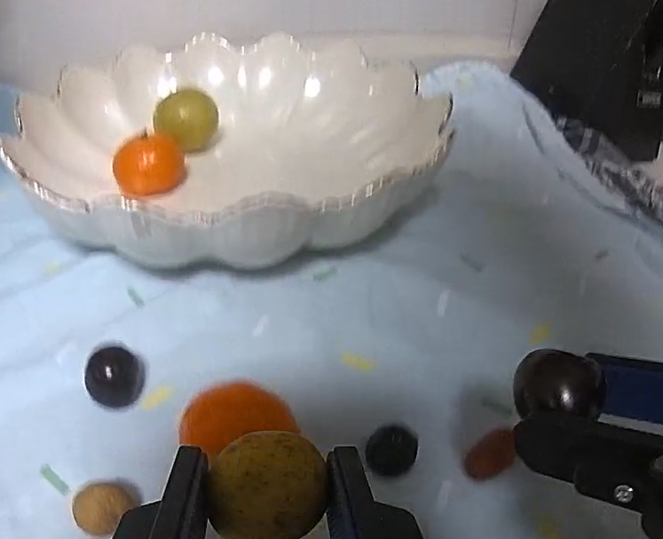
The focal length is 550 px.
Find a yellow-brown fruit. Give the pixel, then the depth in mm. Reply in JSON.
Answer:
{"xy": [267, 487], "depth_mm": 101}

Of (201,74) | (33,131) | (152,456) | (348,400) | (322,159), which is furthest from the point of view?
(201,74)

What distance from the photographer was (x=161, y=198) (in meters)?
0.335

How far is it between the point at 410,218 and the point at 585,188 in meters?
0.174

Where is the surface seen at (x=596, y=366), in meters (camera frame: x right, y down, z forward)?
(0.079, 0.026, 0.145)

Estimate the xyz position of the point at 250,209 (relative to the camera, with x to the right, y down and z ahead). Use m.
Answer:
(-0.033, -0.025, 0.224)

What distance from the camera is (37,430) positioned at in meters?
0.203

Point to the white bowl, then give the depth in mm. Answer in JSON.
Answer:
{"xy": [344, 216], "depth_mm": 256}

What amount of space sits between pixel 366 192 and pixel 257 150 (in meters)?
0.171

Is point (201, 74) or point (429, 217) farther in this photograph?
point (201, 74)

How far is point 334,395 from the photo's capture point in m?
0.235

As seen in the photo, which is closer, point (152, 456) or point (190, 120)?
point (152, 456)

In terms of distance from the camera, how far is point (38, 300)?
0.855 feet

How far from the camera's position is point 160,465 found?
19.9cm

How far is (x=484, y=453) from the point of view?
20.6 centimetres

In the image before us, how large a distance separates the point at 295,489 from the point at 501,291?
223 mm

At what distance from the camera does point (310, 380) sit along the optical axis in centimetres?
24.0

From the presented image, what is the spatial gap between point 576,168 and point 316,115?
22.6 centimetres

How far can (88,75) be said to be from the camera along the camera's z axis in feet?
1.224
